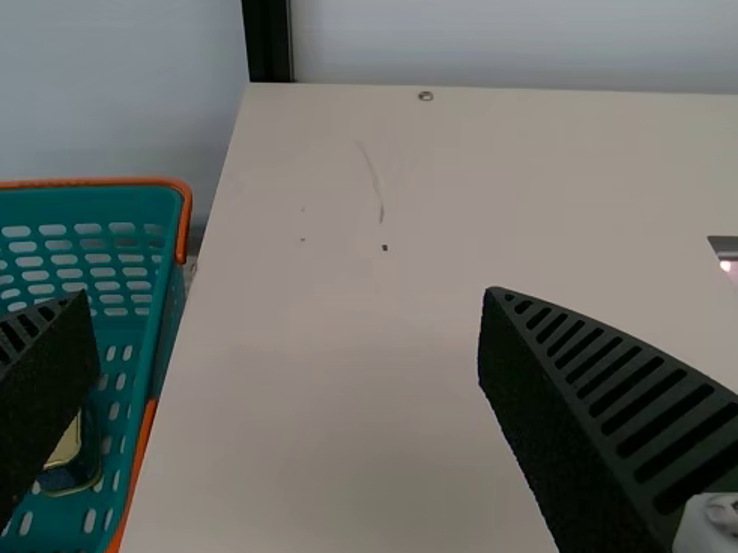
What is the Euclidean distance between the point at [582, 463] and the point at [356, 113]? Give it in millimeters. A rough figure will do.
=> about 474 mm
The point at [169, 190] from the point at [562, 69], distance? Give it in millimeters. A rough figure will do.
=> about 397 mm
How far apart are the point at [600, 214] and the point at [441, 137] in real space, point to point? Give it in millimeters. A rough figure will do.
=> about 144 mm
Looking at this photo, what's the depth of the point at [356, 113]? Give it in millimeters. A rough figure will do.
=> about 527 mm
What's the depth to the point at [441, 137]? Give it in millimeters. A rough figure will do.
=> about 506 mm
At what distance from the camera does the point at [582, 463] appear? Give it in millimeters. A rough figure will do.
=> about 87 mm
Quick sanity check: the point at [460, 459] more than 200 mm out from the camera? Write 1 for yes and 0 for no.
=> 1
